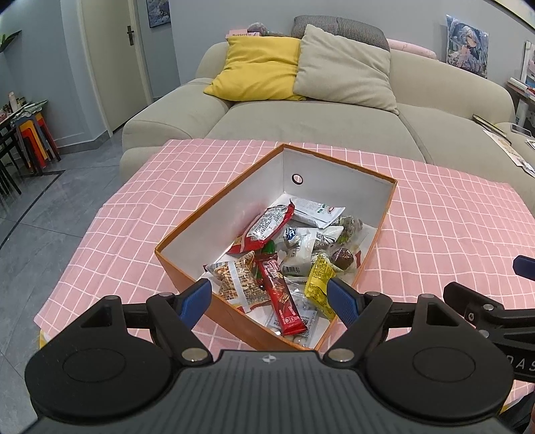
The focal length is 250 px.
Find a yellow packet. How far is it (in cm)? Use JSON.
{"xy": [319, 279], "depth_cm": 29.0}
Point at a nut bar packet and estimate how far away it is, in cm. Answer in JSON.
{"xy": [239, 280], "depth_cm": 31.3}
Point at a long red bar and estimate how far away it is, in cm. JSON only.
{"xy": [279, 295], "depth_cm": 31.0}
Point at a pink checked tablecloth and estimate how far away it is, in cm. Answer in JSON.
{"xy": [445, 217], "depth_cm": 44.4}
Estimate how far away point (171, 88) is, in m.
2.366
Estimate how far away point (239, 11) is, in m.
1.038
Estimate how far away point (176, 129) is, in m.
0.741
